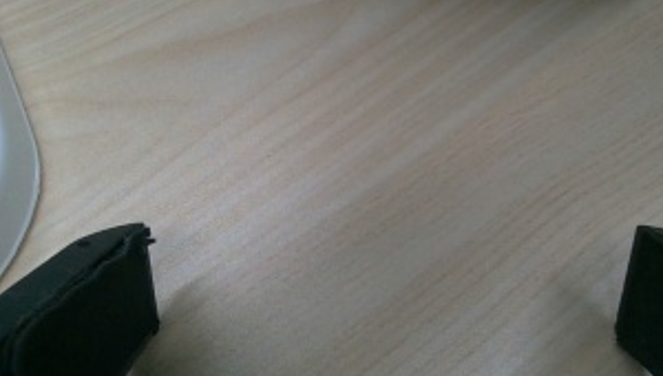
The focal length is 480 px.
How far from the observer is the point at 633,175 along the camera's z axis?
0.362ft

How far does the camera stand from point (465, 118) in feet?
0.393

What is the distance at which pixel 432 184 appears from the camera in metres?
0.111

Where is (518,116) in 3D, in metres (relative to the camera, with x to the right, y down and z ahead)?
(0.047, -0.018, 0.120)

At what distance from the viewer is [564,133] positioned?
0.117 metres

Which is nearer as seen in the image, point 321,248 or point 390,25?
point 321,248

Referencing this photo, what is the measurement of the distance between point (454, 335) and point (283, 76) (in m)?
0.077

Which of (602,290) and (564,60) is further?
(564,60)

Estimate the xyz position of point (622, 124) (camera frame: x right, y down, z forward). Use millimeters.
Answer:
(72, -16, 117)

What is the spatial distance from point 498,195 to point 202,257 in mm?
68

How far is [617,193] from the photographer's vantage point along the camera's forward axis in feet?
0.355

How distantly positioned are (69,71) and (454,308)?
116mm

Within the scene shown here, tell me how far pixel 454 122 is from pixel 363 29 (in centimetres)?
3.8

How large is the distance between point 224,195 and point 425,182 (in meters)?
0.047

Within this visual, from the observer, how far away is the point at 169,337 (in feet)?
0.314

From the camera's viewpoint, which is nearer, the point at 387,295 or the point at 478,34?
the point at 387,295

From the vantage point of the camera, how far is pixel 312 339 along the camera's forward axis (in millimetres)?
95

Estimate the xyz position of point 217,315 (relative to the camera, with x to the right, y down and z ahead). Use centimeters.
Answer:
(-2.3, 2.6, 9.8)

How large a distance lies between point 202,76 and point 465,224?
3.05 inches

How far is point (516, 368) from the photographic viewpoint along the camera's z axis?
9.0 cm

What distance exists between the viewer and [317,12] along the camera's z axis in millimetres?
139
